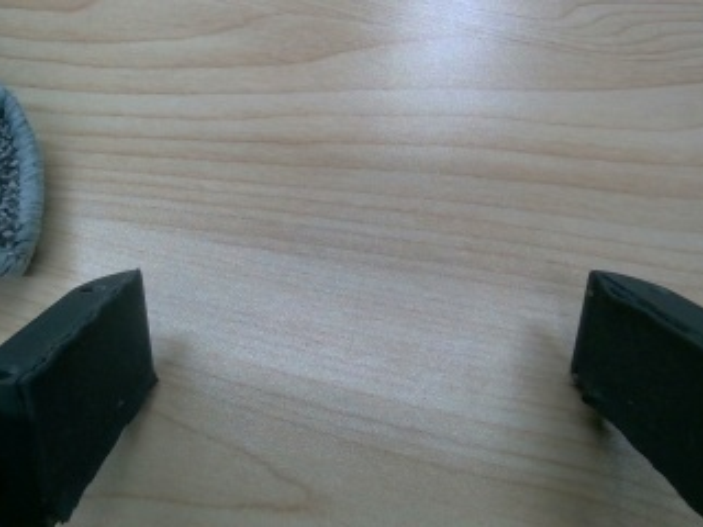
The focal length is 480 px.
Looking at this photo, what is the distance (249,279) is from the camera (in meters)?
0.108

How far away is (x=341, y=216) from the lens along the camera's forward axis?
0.117 metres

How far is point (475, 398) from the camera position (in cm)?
9.9

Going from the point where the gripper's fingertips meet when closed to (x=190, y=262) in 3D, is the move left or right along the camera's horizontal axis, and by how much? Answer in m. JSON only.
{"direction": "left", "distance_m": 0.039}

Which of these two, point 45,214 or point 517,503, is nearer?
point 517,503

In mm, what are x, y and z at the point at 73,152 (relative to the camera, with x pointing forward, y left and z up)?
(122, 74, 30)

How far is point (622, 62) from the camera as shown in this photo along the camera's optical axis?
147 millimetres

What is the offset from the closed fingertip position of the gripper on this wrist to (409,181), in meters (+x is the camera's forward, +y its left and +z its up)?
(0.011, -0.013, 0.028)

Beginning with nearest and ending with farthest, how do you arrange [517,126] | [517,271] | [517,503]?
1. [517,503]
2. [517,271]
3. [517,126]

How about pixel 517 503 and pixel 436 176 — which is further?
pixel 436 176

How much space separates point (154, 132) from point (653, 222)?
0.130 meters

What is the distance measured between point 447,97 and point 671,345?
0.302 feet

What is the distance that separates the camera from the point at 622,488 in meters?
0.093

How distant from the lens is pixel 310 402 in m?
0.097

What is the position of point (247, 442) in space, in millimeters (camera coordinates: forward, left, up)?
(92, 21, -35)

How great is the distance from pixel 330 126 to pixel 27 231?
0.259 ft

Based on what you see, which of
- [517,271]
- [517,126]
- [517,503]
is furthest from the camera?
[517,126]

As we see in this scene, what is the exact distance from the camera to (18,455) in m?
0.056

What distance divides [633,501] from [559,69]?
11.5 cm

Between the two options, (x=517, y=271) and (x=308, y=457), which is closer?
(x=308, y=457)

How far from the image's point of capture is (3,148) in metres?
0.112

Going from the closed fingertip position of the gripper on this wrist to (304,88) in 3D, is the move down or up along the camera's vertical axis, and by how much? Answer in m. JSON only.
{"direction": "up", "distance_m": 0.057}

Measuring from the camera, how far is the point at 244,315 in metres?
0.104

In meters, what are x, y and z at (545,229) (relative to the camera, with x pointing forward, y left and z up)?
(0.119, -0.047, 0.008)

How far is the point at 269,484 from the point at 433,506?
0.102ft

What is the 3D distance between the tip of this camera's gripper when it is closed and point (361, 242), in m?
0.012

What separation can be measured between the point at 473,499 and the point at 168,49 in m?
0.144
